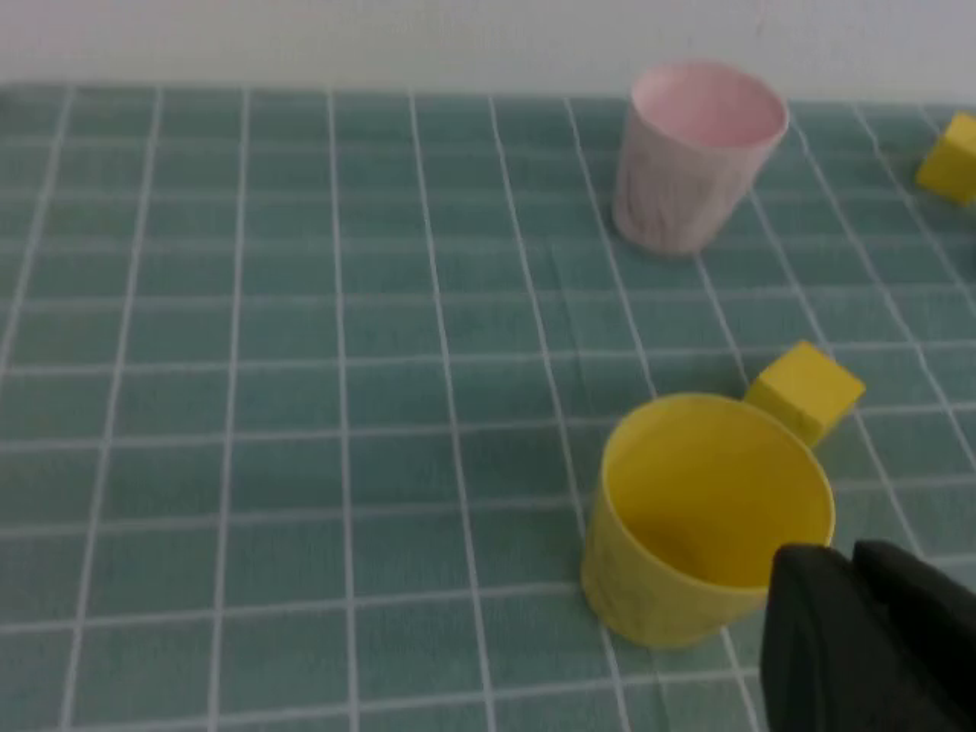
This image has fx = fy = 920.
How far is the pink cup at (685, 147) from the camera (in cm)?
47.6
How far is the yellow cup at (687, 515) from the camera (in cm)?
35.7
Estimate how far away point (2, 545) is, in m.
0.36
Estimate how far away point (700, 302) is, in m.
0.50
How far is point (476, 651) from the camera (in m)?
0.36
